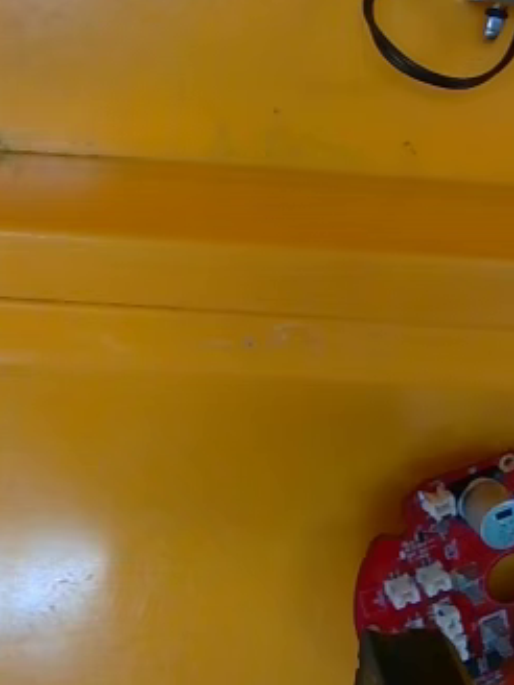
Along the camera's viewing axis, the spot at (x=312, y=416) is 25.9 cm out.
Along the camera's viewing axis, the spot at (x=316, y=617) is 28.9 cm out.
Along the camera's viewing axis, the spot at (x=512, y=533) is 25.3 cm out.
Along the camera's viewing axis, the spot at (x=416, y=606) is 27.2 cm out.
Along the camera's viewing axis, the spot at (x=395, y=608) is 26.9 cm out.
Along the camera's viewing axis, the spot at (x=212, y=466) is 26.3 cm out.
